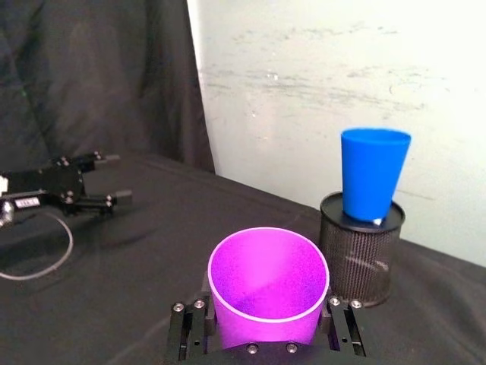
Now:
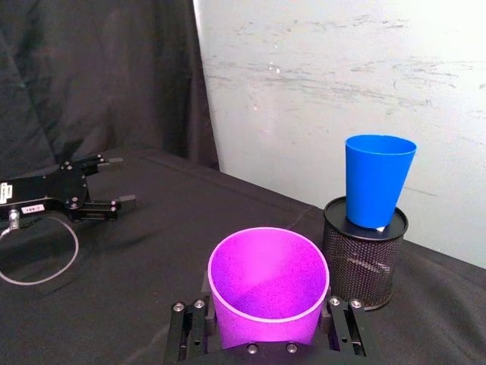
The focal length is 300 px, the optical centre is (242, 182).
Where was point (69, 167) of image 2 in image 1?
[65, 163]
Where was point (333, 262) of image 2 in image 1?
[331, 256]
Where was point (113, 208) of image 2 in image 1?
[109, 203]
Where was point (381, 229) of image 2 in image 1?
[378, 222]
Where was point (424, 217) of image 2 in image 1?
[422, 222]
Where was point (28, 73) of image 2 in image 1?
[27, 77]
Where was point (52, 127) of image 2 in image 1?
[51, 130]
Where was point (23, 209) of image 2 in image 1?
[17, 202]
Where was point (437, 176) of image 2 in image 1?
[434, 180]
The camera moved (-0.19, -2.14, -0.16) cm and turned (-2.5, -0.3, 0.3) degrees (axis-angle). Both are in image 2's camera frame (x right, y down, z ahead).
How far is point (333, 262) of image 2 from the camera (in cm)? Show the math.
Same point in image 1: (331, 256)
Lens distortion: small
Corrected for the turn = (331, 256) rotated by (2.5, 0.3, -0.3) degrees = (332, 242)
Disparity in y = 242 - 262 = -20 px
Pixels from centre = 242 - 182 = 60 px
Depth = (focal length × move down - pixels from centre × move ahead) / disparity = (300 × (-2.14) - 60 × (-0.16)) / (-20) = (-642 - (-9.6)) / (-20) = -632.4 / (-20) = 31.6 cm
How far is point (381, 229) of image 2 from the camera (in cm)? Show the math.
Same point in image 1: (378, 222)
Lens distortion: small
Corrected for the turn = (378, 222) rotated by (2.5, 0.3, -0.3) degrees = (379, 208)
Disparity in y = 208 - 229 = -21 px
Pixels from centre = 208 - 182 = 26 px
Depth = (focal length × move down - pixels from centre × move ahead) / disparity = (300 × (-2.14) - 26 × (-0.16)) / (-21) = (-642 - (-4.16)) / (-21) = -637.84 / (-21) = 30.4 cm
